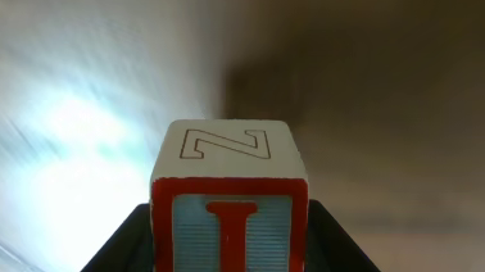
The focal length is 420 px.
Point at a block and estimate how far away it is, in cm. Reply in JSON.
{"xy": [230, 181], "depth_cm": 7.6}
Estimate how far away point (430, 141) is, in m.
0.135
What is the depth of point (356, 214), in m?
0.140
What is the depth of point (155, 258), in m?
0.080
